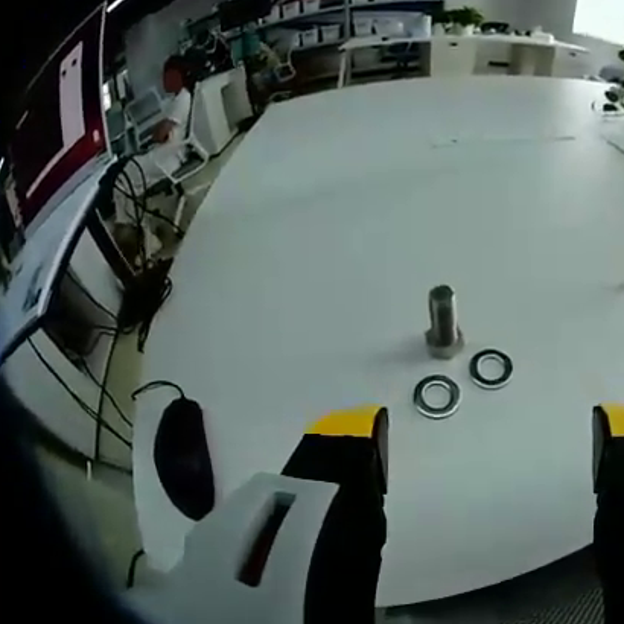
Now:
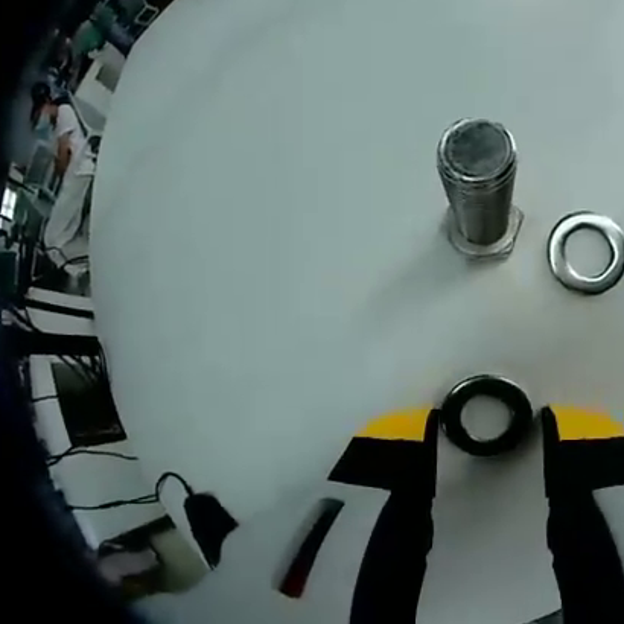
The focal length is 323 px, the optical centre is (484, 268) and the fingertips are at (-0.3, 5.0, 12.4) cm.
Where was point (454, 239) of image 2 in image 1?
[430, 341]
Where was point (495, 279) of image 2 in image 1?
[440, 365]
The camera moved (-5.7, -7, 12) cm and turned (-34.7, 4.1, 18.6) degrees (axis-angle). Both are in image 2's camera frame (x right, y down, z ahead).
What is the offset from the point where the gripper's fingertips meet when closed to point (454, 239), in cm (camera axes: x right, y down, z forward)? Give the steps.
Match in image 1: (430, 341)
Lens distortion: too large to triangulate
Depth ≈ 13.2 cm
Right of the camera = (x − centre x) × depth / focal length = (454 − 484) × 13.2 / 323 = -1.2 cm
Down from the camera = (y − centre y) × depth / focal length = (239 − 268) × 13.2 / 323 = -1.2 cm
Offset = (right, down, depth) − fingertips = (-1.2, -1.2, 13.2) − (-0.3, 5.0, 12.4) = (-0.9, -6.2, 0.8) cm
Would closing now pinch that exact spot? no
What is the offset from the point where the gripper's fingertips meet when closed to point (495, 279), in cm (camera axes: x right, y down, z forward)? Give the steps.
Match in image 1: (440, 365)
Lens distortion: too large to triangulate
Depth ≈ 13.2 cm
Right of the camera = (x − centre x) × depth / focal length = (495 − 484) × 13.2 / 323 = 0.4 cm
Down from the camera = (y − centre y) × depth / focal length = (279 − 268) × 13.2 / 323 = 0.4 cm
Offset = (right, down, depth) − fingertips = (0.4, 0.4, 13.2) − (-0.3, 5.0, 12.4) = (0.7, -4.6, 0.8) cm
Would closing now pinch that exact spot? no
